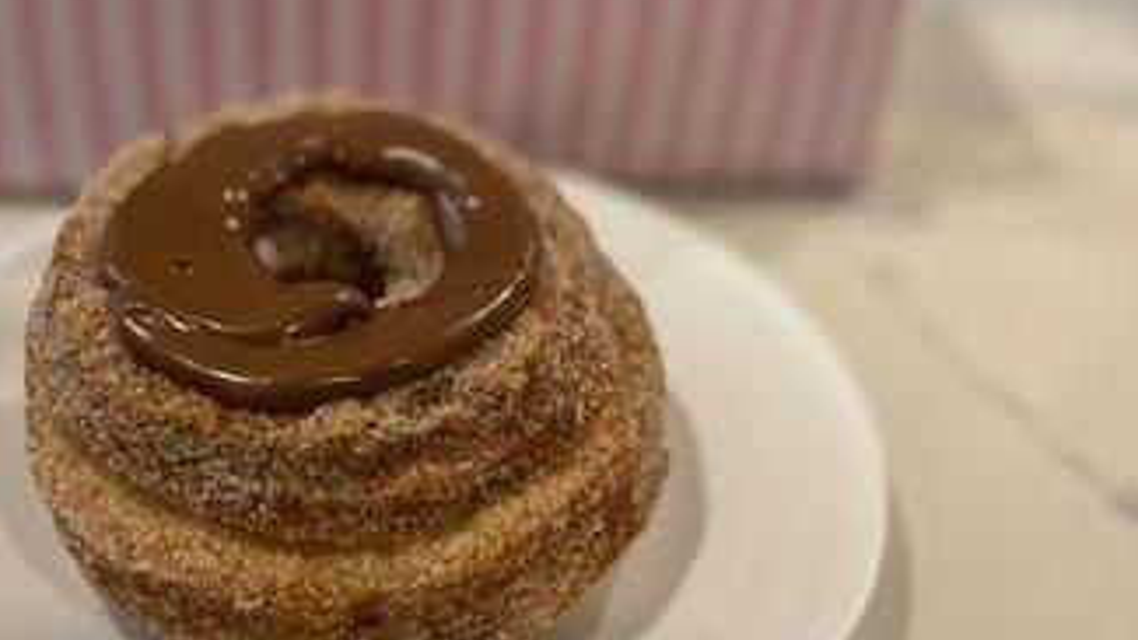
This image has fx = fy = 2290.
the chocolate glaze drizzle at 309,320 distance from lens	352 mm
distance from the point at 684,575 to the chocolate glaze drizzle at 309,320	80 mm
the point at 323,403 vs the point at 1104,424 nearer	The point at 323,403
